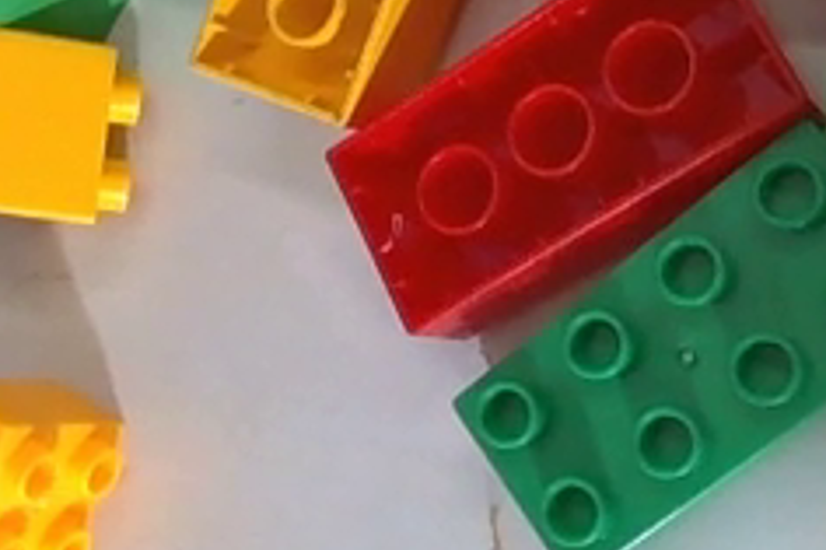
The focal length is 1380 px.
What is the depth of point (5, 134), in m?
0.24
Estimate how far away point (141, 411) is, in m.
0.25
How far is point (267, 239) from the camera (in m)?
0.24
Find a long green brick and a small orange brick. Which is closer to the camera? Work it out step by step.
Long green brick: at (705, 352), depth ≈ 18.2 cm
Small orange brick: at (1, 488), depth ≈ 22.7 cm
Compare the depths: 18.2 < 22.7
Closer to the camera: long green brick
